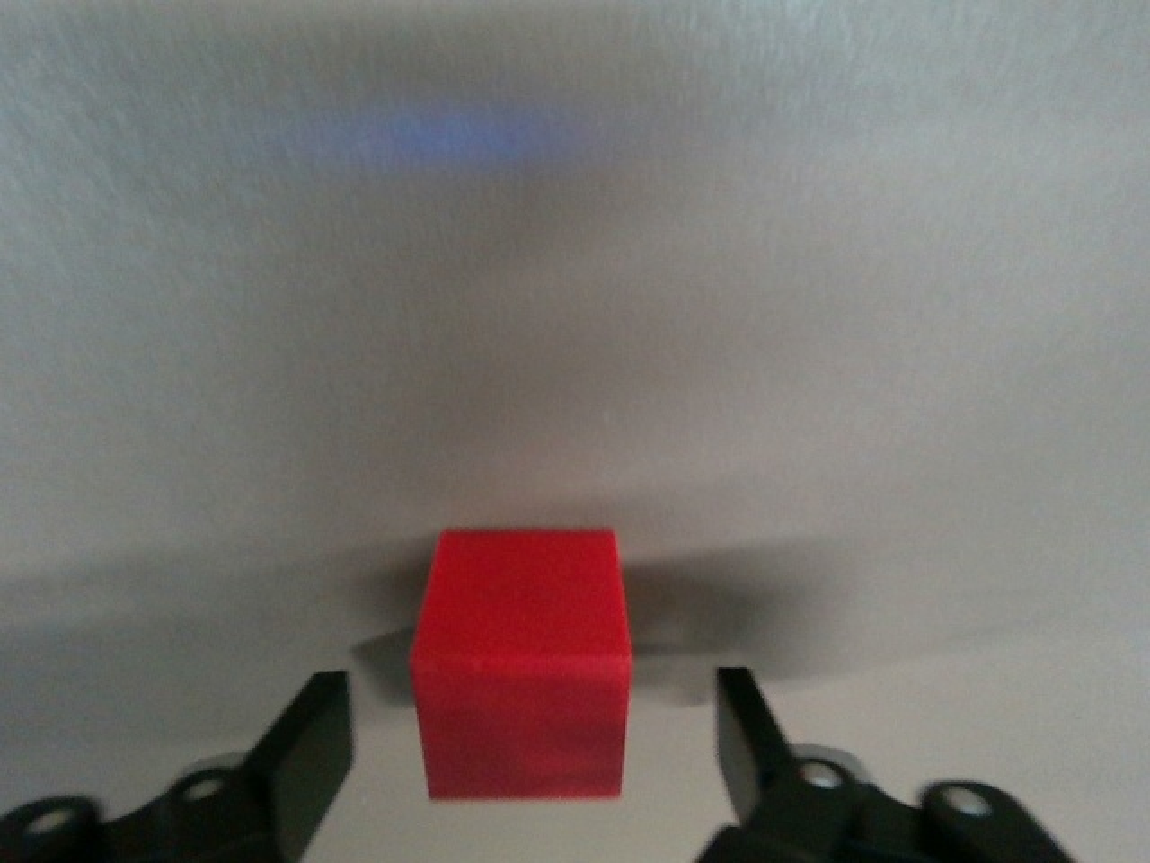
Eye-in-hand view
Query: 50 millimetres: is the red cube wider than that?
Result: No
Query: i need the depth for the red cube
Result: Approx. 113 millimetres
